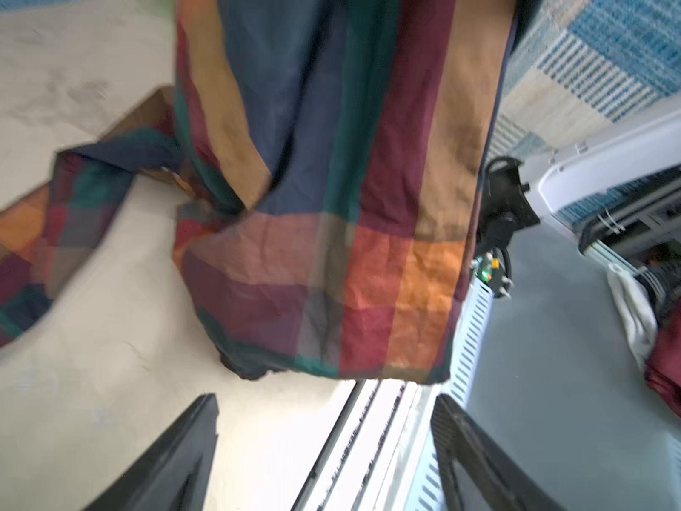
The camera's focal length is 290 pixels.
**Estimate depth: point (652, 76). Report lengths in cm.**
49.5 cm

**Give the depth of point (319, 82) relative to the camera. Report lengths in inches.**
6.1 in

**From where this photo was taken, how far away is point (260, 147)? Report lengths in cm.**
16.3 cm

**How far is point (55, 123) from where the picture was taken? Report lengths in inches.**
13.4 in

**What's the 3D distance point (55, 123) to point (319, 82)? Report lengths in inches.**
16.1 in

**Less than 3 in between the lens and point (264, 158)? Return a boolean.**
False

